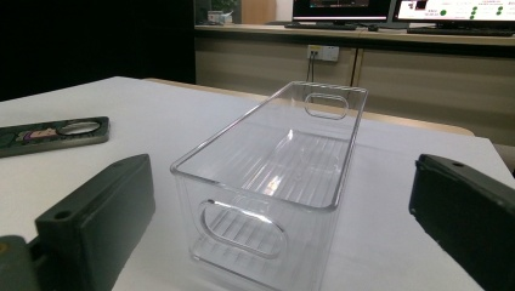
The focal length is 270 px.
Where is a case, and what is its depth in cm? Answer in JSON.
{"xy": [260, 178], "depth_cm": 28.0}
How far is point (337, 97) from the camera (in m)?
0.339
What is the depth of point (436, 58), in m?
1.271
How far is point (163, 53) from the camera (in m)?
1.479
